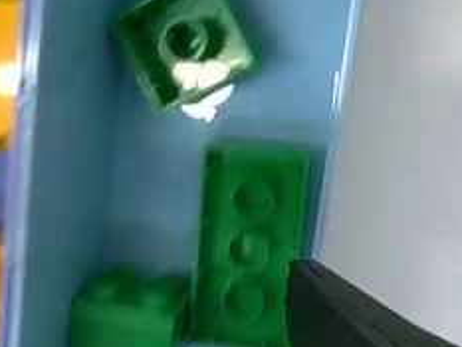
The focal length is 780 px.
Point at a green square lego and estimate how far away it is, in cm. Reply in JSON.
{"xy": [185, 44], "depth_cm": 23.0}
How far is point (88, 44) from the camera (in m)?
0.217
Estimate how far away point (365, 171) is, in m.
0.236
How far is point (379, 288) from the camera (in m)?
0.240
